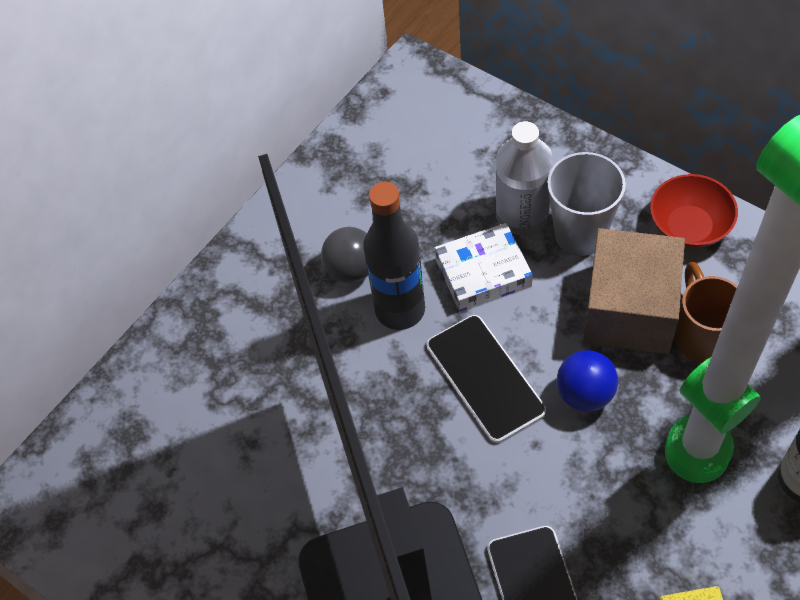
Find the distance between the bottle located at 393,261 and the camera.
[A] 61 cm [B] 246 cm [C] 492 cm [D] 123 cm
D
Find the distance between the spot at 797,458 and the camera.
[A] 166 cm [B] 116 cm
B
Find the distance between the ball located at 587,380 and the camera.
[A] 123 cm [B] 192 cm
A
